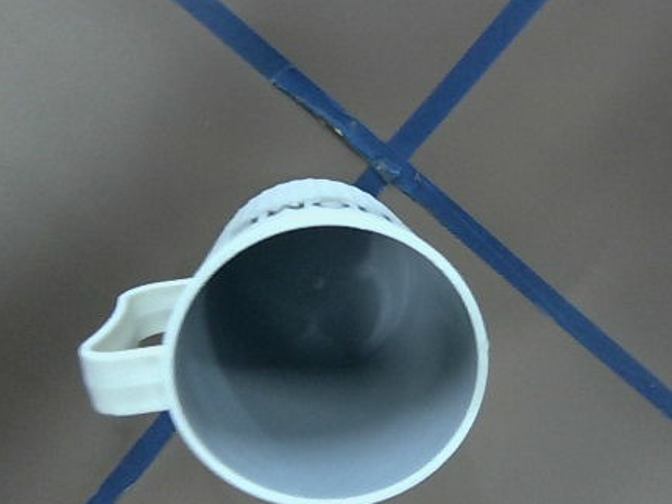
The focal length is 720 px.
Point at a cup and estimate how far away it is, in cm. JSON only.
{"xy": [315, 367], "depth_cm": 28.2}
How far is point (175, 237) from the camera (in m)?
0.268
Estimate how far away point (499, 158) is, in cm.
27.6
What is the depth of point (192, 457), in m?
0.292
